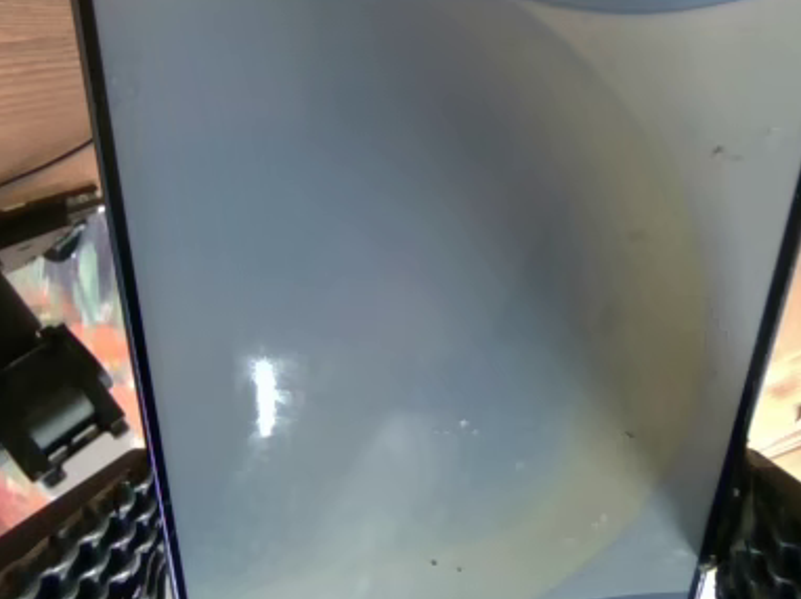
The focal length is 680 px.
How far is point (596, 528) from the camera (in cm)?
9.0
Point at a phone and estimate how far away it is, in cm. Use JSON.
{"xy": [464, 80], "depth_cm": 7.0}
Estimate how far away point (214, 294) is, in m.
0.079
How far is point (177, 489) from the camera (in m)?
0.089
